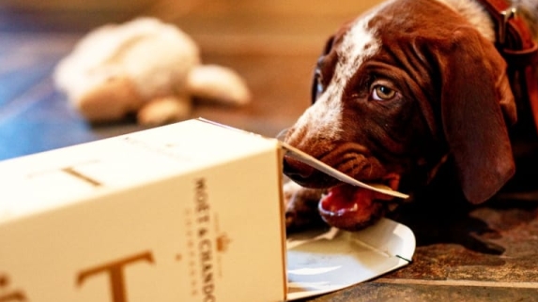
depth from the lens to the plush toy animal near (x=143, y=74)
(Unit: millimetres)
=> around 1142 mm
